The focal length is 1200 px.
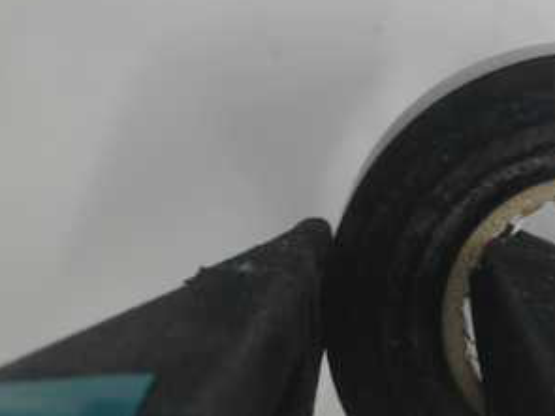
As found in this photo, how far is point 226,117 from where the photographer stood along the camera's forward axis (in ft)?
0.650

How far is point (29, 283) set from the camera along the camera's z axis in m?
0.205

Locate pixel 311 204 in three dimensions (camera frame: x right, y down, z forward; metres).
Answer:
(0.006, -0.001, 0.199)

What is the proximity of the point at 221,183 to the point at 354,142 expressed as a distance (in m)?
0.023

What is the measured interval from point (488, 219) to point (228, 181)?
0.225 feet

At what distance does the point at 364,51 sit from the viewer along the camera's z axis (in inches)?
7.66

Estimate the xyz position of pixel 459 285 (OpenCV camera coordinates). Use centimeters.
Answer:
(2.2, 0.9, 14.1)

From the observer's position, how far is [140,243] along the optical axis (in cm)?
20.2

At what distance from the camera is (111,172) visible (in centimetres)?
20.1

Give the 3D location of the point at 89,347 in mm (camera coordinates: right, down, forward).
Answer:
(-16, 12, 106)

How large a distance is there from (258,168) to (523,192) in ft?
0.224

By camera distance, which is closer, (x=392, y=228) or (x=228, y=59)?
(x=392, y=228)

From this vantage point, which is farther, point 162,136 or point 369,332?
point 162,136

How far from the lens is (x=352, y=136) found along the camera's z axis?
19.7 cm

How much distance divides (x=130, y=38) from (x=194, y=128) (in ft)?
0.059

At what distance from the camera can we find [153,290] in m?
0.156

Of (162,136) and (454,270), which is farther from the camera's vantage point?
(162,136)

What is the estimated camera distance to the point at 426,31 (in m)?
0.193

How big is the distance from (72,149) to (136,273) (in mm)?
57

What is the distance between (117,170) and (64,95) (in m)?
0.015

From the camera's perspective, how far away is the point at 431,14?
0.193 metres
